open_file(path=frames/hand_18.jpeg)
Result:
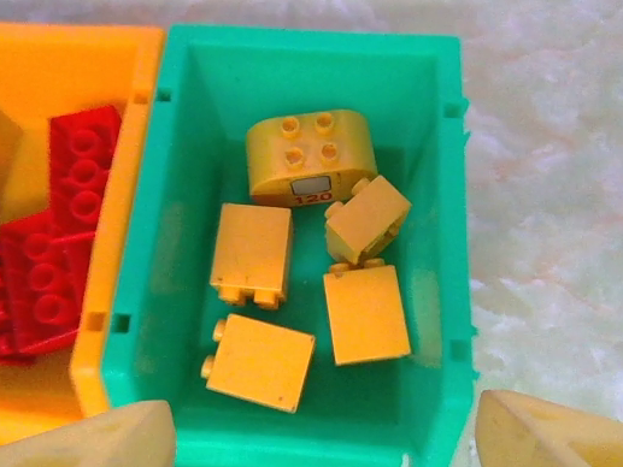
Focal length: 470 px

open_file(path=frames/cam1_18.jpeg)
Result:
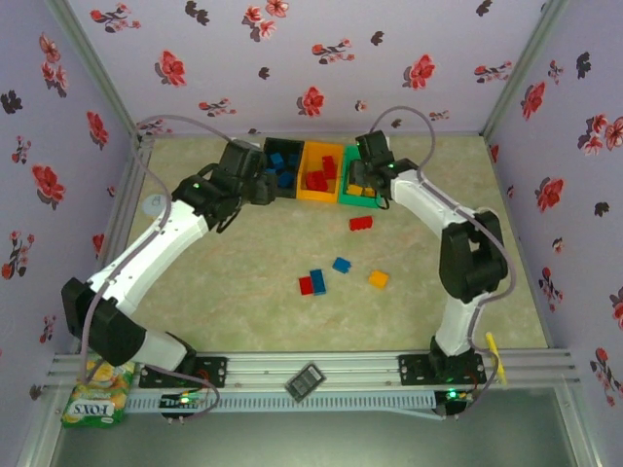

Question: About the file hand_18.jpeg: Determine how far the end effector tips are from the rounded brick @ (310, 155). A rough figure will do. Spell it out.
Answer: Fourteen centimetres.

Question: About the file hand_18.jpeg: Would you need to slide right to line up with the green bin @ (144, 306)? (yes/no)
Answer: No.

